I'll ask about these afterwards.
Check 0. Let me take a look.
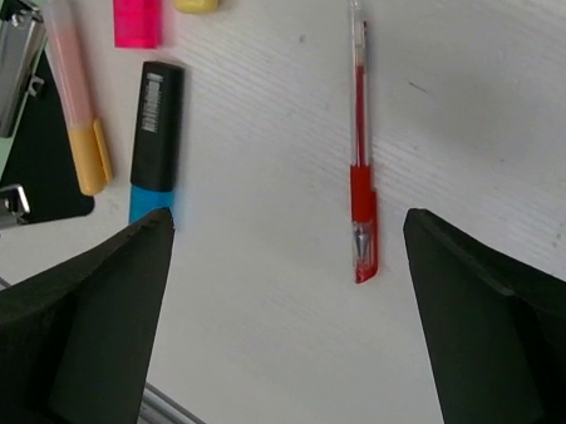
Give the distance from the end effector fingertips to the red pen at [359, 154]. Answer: 4.3 inches
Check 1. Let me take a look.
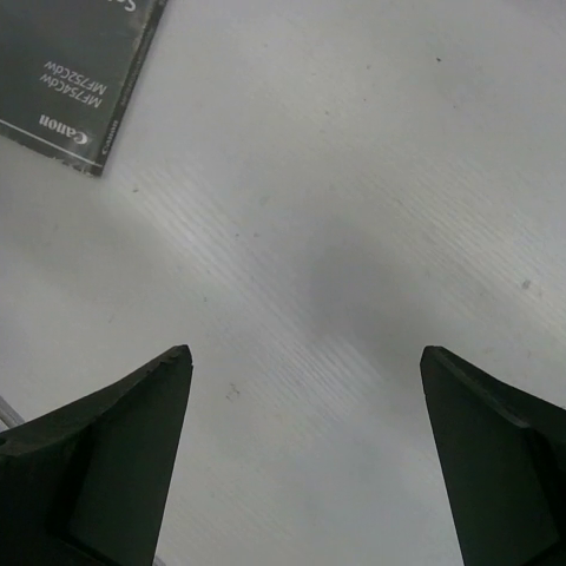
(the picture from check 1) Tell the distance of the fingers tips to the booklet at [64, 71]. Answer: 9.2 inches
